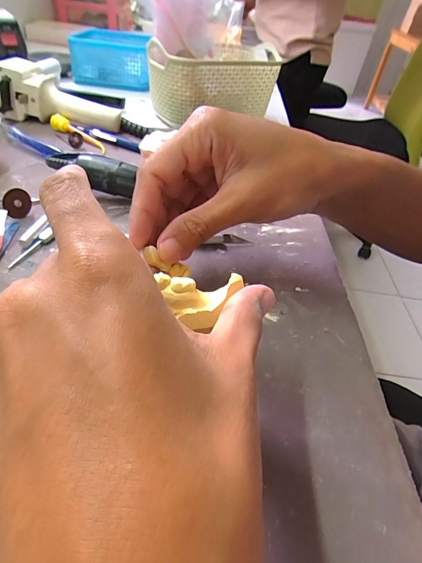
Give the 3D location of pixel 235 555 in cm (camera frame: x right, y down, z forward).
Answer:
(0.4, 5.3, 6.8)

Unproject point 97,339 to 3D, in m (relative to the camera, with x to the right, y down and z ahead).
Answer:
(-0.027, 0.014, 0.081)

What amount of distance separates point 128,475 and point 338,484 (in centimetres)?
12.1

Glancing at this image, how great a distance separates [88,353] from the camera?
80mm

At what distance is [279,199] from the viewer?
0.626 feet

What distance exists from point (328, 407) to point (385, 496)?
40 millimetres

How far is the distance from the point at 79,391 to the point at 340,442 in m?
0.14

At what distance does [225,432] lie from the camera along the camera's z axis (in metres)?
0.09

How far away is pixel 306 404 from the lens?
17.9 cm

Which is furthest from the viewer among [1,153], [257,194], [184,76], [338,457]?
[184,76]

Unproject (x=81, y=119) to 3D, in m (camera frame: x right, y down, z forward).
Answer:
(-0.154, -0.192, 0.390)

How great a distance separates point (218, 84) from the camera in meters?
0.41

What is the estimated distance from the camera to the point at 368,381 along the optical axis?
19.3 cm

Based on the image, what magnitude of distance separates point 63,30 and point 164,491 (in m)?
1.03

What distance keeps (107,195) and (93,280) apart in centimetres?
22.1

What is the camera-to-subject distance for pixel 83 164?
277mm

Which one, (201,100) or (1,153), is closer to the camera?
(1,153)

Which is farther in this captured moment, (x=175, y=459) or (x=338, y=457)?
(x=338, y=457)

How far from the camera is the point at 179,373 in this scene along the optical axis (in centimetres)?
8.7

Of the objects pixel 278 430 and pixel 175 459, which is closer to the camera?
pixel 175 459

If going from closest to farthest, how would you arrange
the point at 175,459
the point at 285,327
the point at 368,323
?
the point at 175,459 < the point at 285,327 < the point at 368,323

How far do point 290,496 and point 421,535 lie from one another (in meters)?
0.05

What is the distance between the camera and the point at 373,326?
1.26 m
